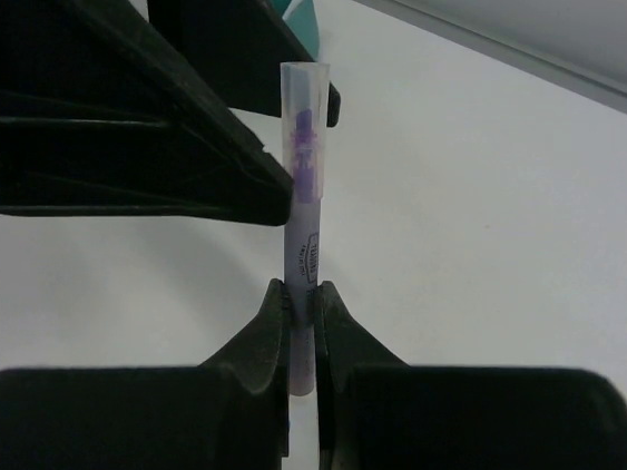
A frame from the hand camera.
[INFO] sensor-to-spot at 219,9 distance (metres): 0.151
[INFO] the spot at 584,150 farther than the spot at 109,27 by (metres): 0.315
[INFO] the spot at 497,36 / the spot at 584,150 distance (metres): 0.209
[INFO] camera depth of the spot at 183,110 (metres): 0.095
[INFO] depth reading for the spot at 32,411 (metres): 0.032
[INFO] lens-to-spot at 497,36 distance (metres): 0.526
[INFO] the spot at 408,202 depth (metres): 0.410
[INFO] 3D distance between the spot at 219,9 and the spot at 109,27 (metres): 0.078
